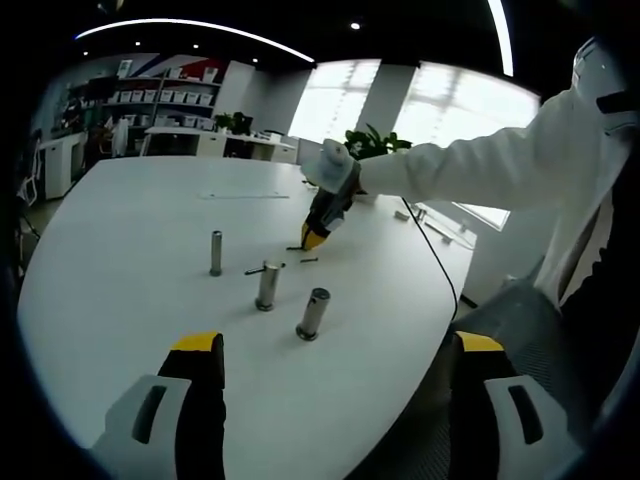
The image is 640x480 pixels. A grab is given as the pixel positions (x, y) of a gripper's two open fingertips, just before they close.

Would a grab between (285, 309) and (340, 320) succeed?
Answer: Yes

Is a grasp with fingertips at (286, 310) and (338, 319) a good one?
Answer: Yes

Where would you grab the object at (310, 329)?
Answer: [[293, 299], [333, 328]]

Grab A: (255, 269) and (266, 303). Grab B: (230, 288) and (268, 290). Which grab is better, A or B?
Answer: A

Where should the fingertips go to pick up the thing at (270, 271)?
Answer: [[237, 289], [287, 282]]

